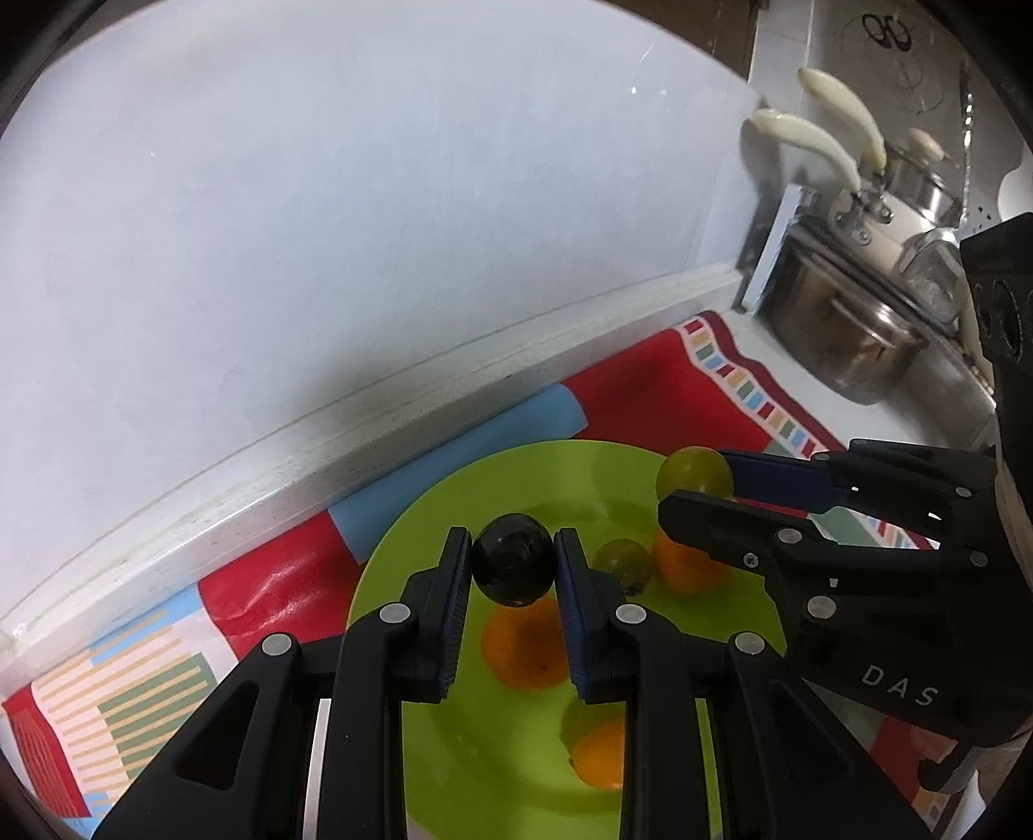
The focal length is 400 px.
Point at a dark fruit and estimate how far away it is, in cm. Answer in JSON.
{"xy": [514, 567], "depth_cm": 10.5}
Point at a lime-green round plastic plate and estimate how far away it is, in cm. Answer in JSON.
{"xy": [452, 511], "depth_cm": 18.5}
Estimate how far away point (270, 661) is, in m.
0.058
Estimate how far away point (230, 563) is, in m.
0.154
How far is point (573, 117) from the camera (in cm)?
13.6
